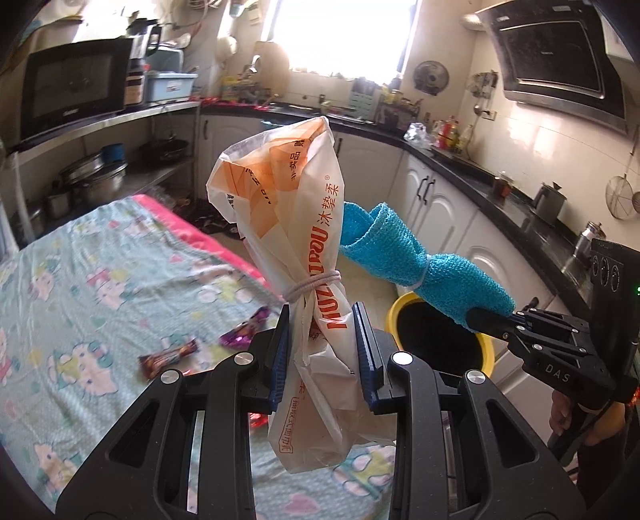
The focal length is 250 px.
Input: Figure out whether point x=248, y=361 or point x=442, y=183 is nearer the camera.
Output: point x=248, y=361
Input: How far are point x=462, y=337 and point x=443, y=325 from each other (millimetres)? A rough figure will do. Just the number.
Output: 63
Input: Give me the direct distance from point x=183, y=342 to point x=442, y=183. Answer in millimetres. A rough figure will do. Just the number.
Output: 1007
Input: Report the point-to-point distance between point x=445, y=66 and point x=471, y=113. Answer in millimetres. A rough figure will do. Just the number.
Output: 460
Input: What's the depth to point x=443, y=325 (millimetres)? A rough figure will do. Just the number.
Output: 553
